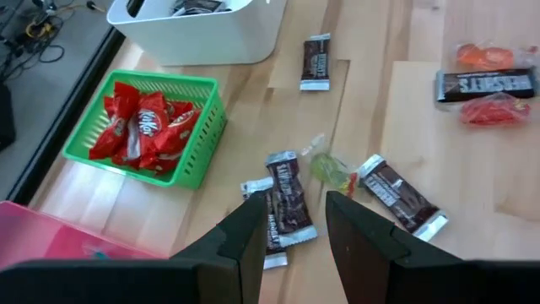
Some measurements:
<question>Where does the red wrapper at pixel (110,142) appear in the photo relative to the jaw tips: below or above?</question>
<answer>above</answer>
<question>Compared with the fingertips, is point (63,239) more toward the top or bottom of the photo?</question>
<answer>bottom</answer>
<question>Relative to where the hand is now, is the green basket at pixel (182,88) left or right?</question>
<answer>left</answer>
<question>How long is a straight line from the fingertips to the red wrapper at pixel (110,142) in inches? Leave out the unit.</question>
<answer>10.0</answer>
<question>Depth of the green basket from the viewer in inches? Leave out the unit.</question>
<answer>11.4</answer>
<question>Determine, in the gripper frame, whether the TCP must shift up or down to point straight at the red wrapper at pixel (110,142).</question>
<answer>down</answer>
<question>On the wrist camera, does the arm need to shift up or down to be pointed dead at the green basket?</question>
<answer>up</answer>
